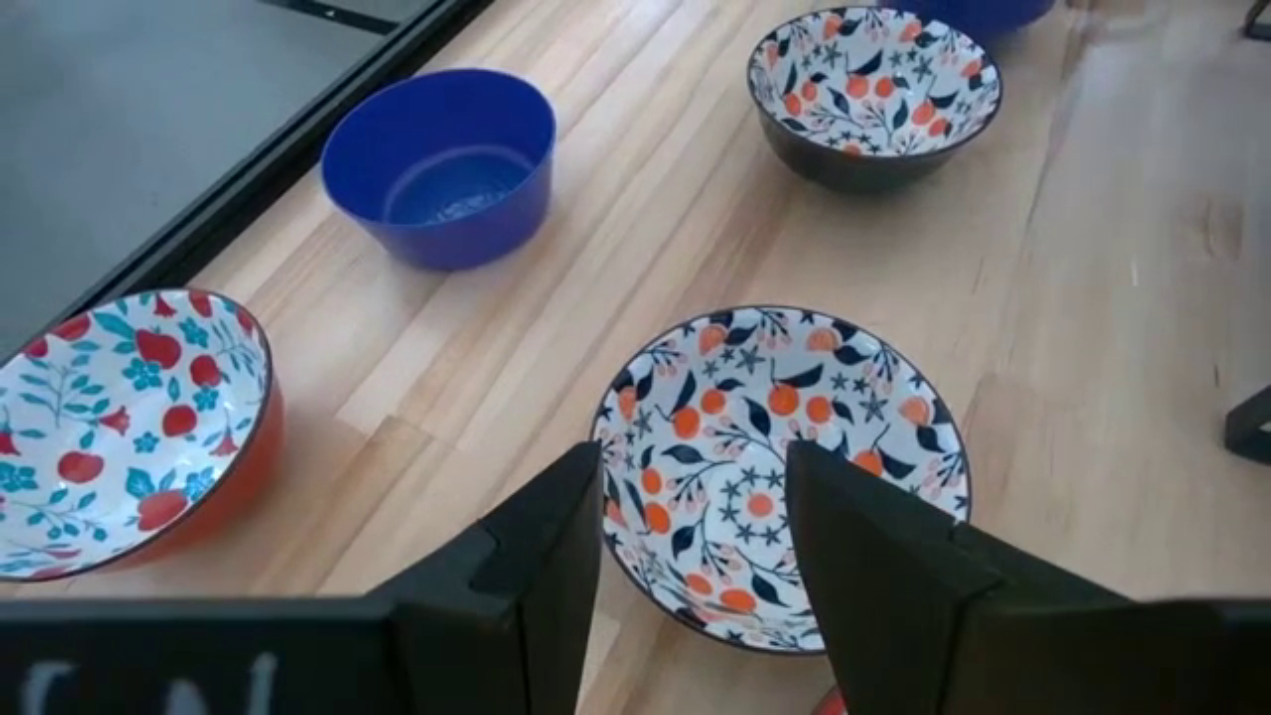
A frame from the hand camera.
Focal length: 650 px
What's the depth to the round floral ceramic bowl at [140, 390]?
281mm
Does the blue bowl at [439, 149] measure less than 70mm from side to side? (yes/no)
No
